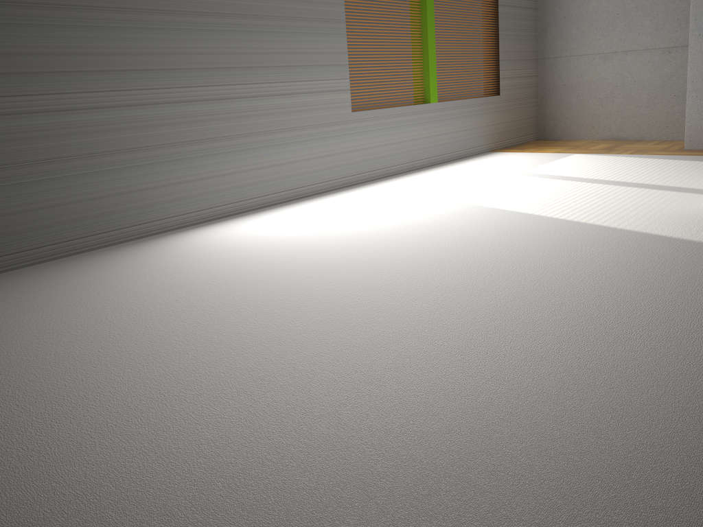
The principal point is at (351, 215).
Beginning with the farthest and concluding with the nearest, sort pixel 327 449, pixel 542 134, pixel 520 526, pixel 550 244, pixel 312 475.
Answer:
1. pixel 542 134
2. pixel 550 244
3. pixel 327 449
4. pixel 312 475
5. pixel 520 526

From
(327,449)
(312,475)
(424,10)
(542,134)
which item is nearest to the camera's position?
(312,475)

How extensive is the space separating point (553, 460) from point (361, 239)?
226 cm

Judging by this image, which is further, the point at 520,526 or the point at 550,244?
the point at 550,244

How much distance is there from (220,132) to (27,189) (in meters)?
1.39

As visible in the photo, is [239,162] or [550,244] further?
[239,162]

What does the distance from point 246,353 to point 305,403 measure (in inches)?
17.3

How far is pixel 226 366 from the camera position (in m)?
2.02

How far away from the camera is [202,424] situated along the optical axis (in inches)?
65.9

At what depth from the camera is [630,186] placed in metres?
4.64

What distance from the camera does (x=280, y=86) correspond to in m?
4.81

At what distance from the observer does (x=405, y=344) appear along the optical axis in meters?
2.10

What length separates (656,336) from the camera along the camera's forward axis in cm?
202

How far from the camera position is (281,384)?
1.87 m

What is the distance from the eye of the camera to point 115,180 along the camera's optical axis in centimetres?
385

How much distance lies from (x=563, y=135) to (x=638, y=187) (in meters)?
3.79

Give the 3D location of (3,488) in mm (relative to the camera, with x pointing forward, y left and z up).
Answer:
(1450, 833, -655)

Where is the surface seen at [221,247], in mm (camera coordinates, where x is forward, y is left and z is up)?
(3633, 779, -194)

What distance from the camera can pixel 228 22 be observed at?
173 inches

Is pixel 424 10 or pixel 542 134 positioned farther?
pixel 542 134

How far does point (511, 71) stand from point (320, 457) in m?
6.98

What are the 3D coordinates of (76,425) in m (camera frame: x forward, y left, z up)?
(1.71, 0.78, -0.60)

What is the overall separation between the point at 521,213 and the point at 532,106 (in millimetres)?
4683
